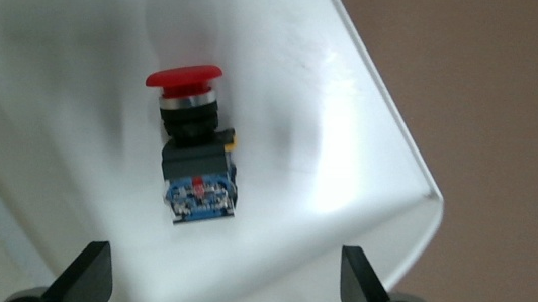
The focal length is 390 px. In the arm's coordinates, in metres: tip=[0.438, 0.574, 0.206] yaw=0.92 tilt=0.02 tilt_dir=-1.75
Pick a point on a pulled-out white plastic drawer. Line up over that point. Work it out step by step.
Pulled-out white plastic drawer: pixel (334, 71)
Spot straight below the gripper: (235, 216)
Error right in the image ≈ 0.055 m
Error up in the image ≈ 0.075 m
Image right, in the arm's axes = (cos(yaw), sin(yaw)) = (cos(0.92), sin(0.92)) = (0.606, 0.796)
Image up, in the arm's axes = (-sin(yaw), cos(yaw)) = (-0.796, 0.606)
Move = error right × image right + error up × image up = 0.055 × (0.606, 0.796) + 0.075 × (-0.796, 0.606) = (-0.026, 0.089) m
Goal = tip + move = (0.438, 0.574) + (-0.026, 0.089) = (0.412, 0.663) m
Distance to move = √((-0.026)² + 0.089²) = 0.093 m
Lined up to begin with (within 0.02 m)? 0.093 ≥ 0.02, so no
